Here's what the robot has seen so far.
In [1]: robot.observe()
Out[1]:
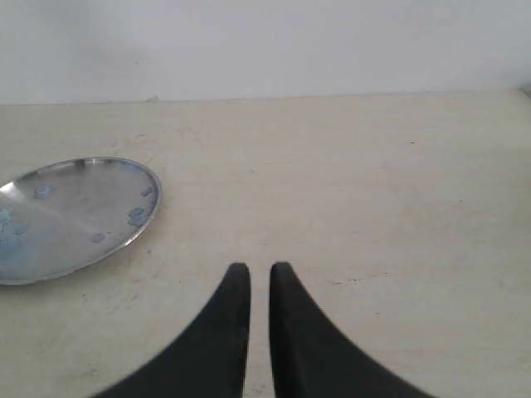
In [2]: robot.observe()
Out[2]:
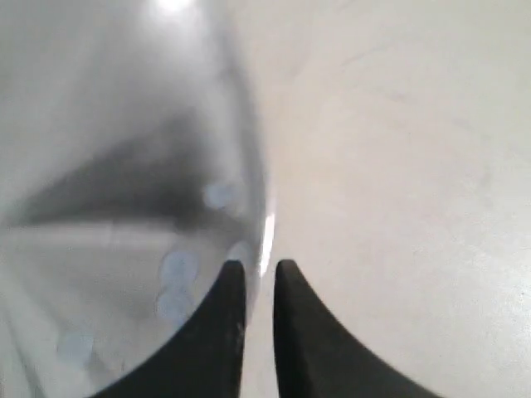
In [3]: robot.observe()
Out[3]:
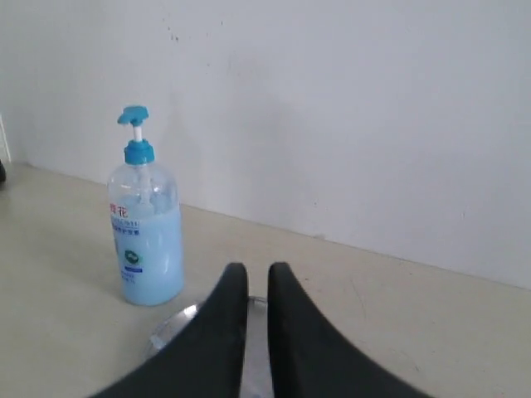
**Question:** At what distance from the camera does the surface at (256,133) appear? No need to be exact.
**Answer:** approximately 70 centimetres

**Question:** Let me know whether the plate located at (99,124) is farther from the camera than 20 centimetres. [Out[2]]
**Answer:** no

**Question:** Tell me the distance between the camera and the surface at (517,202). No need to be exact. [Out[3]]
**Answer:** approximately 56 centimetres

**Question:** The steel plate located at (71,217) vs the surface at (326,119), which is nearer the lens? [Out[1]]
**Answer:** the steel plate located at (71,217)

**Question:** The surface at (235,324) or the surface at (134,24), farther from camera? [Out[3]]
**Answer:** the surface at (134,24)

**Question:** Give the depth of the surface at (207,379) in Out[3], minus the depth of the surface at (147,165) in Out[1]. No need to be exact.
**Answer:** -46 centimetres

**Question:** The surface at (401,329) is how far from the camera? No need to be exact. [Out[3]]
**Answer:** approximately 53 centimetres

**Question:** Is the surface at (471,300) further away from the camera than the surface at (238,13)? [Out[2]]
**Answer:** yes

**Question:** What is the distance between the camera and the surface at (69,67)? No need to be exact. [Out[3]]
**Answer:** approximately 83 centimetres

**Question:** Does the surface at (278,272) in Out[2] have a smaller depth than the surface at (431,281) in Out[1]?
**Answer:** yes

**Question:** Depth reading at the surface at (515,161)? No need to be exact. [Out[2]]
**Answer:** approximately 19 centimetres

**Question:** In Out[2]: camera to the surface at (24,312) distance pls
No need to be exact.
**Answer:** approximately 15 centimetres

